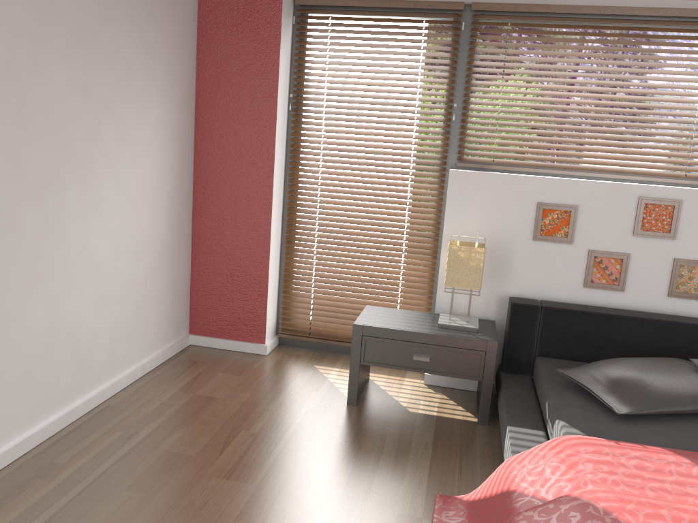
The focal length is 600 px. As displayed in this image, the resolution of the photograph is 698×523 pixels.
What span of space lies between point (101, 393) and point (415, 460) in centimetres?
149

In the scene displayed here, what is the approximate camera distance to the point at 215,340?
12.2 feet

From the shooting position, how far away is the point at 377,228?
3.62 metres

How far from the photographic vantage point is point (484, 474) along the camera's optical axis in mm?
2472

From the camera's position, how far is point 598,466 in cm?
192

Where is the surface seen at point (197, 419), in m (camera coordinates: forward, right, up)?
(2.77, -0.70, -0.72)

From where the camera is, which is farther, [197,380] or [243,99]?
[243,99]

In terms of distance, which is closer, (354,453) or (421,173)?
(354,453)

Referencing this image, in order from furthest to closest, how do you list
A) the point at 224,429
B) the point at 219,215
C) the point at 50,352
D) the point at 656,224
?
the point at 219,215
the point at 656,224
the point at 224,429
the point at 50,352

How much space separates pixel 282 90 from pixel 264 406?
1778 mm

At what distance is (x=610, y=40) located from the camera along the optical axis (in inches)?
126

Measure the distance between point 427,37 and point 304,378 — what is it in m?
2.04

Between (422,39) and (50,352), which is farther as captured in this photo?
(422,39)

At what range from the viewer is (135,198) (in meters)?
3.00

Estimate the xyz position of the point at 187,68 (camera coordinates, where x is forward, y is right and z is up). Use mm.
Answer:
(3378, -905, 1080)

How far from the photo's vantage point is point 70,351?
262 centimetres

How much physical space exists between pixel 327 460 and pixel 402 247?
150 centimetres

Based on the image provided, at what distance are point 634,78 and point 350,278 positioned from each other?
191 cm

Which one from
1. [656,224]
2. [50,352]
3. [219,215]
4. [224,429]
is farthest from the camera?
[219,215]

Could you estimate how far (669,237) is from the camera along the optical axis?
303 cm

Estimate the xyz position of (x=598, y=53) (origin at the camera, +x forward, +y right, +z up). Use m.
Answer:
(3.23, 1.33, 1.11)

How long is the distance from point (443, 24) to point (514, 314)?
1.67 meters

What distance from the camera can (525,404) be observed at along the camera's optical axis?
2.75 metres
